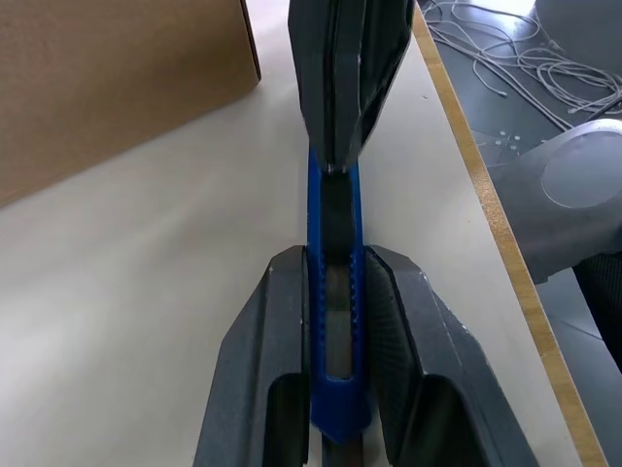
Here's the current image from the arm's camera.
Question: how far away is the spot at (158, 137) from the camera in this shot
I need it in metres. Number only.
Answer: 0.14

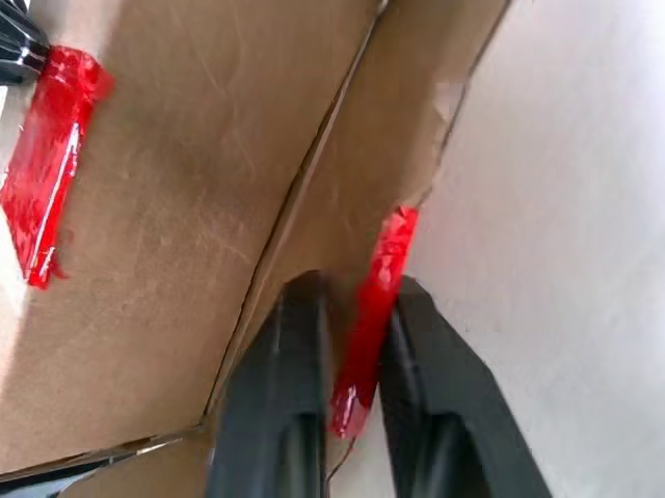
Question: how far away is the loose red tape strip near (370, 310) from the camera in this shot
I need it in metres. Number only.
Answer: 0.07

